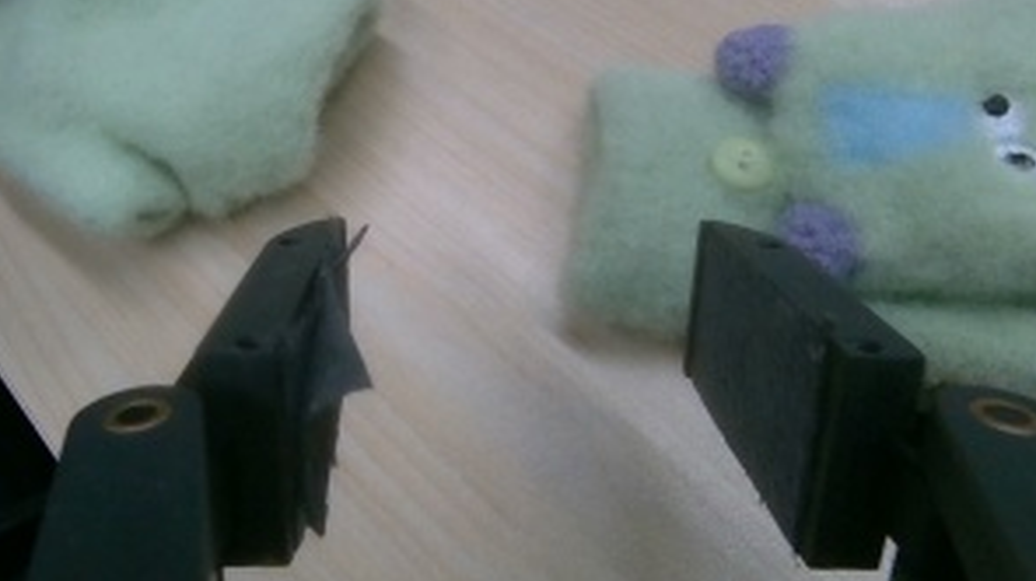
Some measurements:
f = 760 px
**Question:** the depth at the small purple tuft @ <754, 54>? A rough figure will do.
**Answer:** 15 centimeters from the camera.

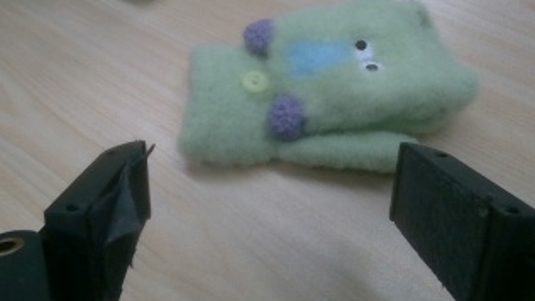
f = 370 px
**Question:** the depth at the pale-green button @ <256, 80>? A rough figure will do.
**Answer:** 15 centimeters from the camera.

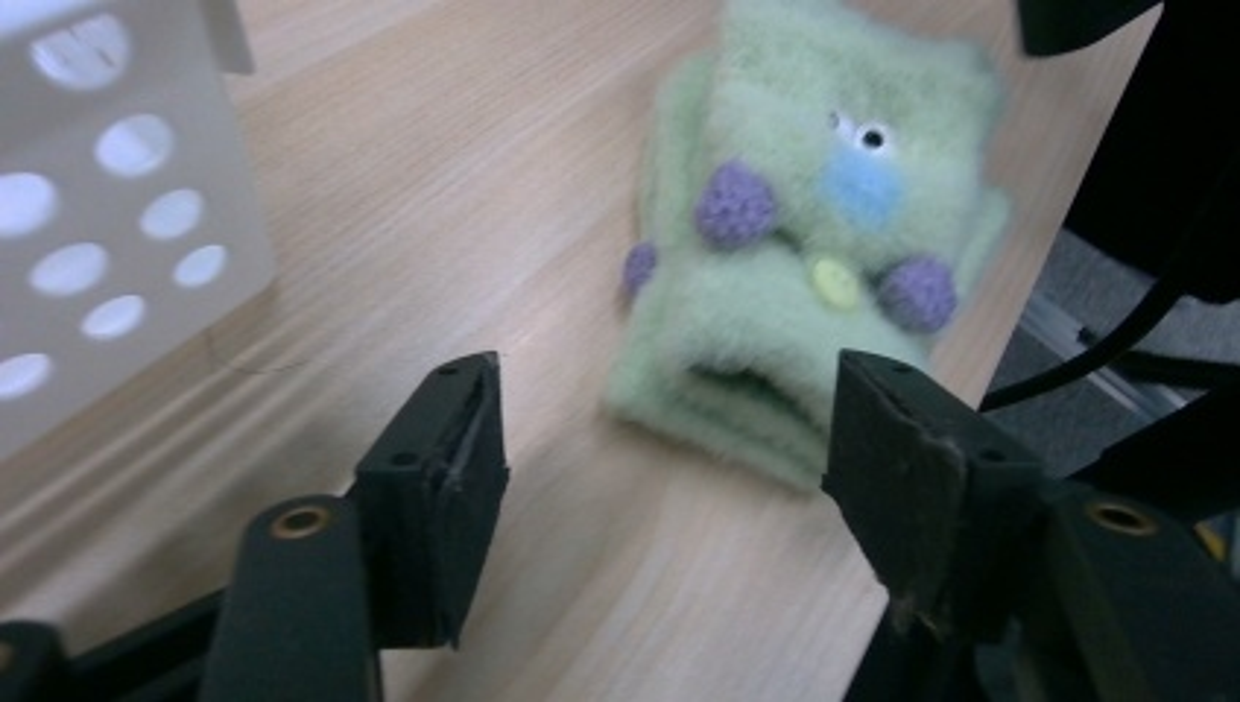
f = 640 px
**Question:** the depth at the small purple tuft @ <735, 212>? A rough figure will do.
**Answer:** 13 centimeters from the camera.

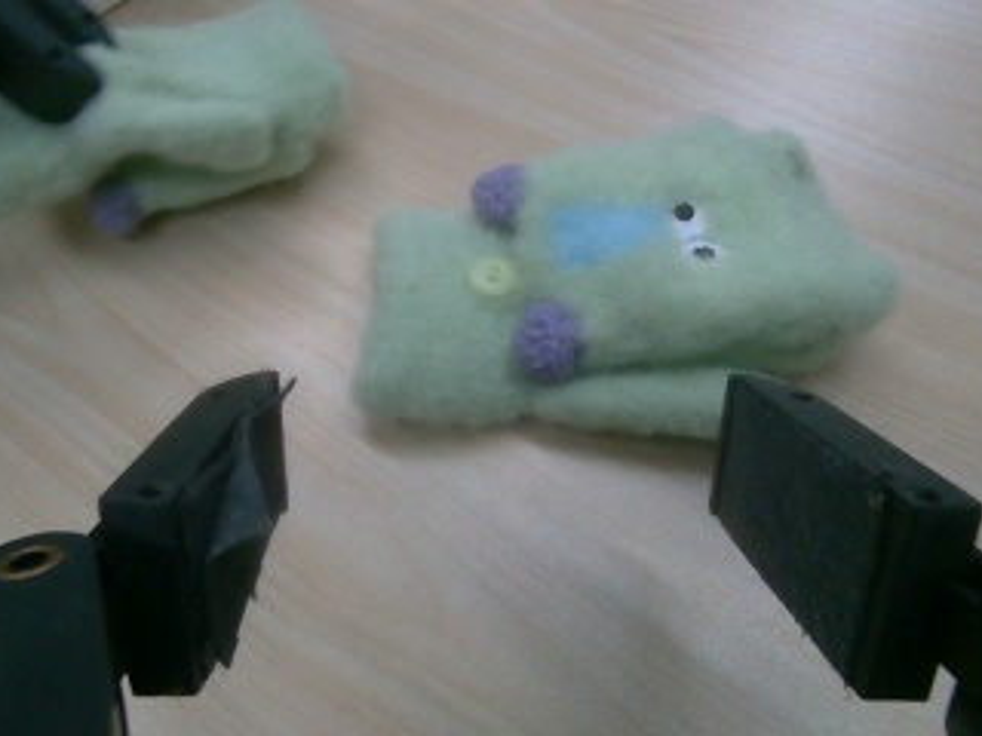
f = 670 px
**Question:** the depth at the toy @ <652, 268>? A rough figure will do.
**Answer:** 14 centimeters from the camera.

